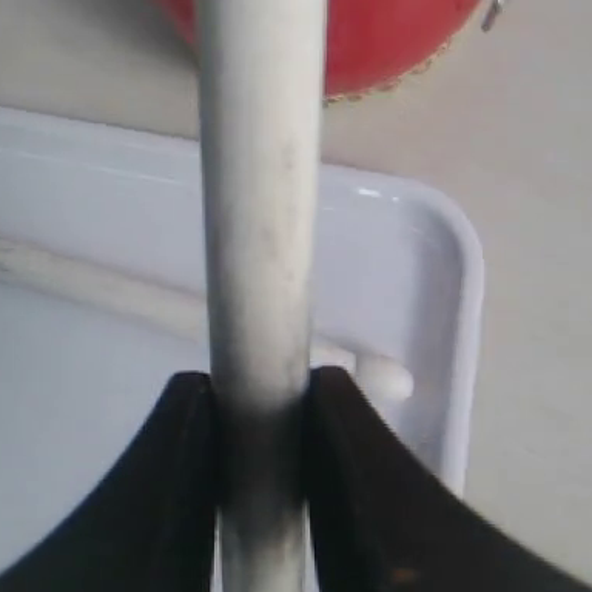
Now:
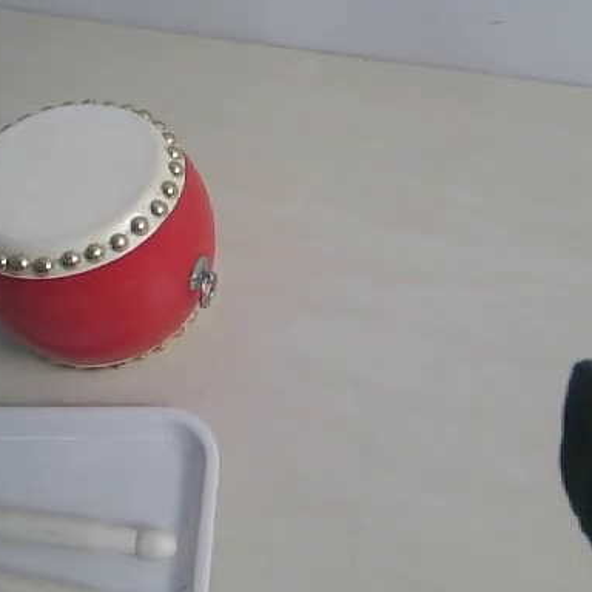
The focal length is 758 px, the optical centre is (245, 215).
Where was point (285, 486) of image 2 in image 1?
[587, 326]
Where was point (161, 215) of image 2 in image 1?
out of view
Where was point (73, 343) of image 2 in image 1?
hidden
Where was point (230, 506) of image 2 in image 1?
[495, 341]
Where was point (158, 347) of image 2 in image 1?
[386, 85]
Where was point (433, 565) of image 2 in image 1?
out of view
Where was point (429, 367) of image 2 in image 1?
out of view
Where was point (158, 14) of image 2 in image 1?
out of view
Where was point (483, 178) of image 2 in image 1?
out of view
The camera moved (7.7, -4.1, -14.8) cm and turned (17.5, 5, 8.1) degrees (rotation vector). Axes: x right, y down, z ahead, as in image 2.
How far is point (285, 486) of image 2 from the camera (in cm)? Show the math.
Same point in image 1: (587, 326)
Lens distortion: small
Without the rotation = (587, 326) rotated by (-17.5, -5, -8.1) degrees = (565, 522)
Disparity in x = 565 - 285 = 280 px
Pixels from centre = 565 - 245 = 320 px
Depth = (focal length · move right - pixels from centre · move ahead) / disparity = (758 · 7.7 - 320 · (-14.8)) / 280 = (5836.6 - (-4736)) / 280 = 10572.6 / 280 = 37.8 cm
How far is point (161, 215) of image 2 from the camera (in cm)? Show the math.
Same point in image 1: out of view, so can't triangulate
Estimated depth ≈ 37.8 cm
